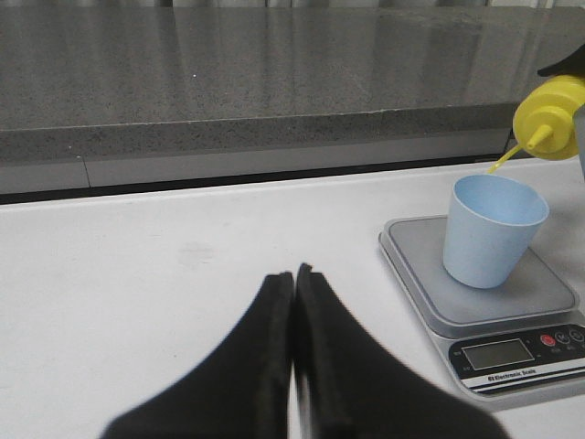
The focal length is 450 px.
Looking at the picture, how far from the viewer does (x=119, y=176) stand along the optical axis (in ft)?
1.856

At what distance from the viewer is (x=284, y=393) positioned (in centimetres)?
7.7

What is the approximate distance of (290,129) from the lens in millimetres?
564

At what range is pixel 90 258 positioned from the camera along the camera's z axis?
471 millimetres

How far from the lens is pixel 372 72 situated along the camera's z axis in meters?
0.704

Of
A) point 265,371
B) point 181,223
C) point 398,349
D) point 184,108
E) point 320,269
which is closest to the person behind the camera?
point 265,371

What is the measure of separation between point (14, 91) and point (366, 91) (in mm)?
465

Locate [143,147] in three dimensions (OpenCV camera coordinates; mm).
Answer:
(-179, -61, 536)

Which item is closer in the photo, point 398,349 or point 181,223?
point 398,349

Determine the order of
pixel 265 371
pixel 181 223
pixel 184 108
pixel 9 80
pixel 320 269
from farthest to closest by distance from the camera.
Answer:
1. pixel 9 80
2. pixel 184 108
3. pixel 181 223
4. pixel 320 269
5. pixel 265 371

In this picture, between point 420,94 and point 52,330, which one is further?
point 420,94

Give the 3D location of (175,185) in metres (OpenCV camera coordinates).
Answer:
(-0.156, -0.018, 0.592)

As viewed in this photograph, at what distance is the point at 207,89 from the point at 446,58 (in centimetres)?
43.3

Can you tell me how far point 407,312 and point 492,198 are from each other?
0.131m

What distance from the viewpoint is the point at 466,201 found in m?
0.411

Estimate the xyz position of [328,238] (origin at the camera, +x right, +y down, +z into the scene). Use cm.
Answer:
(4.1, 4.5, 51.4)

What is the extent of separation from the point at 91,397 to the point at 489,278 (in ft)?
1.105

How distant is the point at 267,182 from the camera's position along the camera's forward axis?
2.003 feet

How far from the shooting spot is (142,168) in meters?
0.566

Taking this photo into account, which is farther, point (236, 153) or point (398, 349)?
point (236, 153)

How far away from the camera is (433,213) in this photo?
22.10 inches

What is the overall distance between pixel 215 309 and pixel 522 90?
1.773 feet

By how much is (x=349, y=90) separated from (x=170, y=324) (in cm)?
40.3
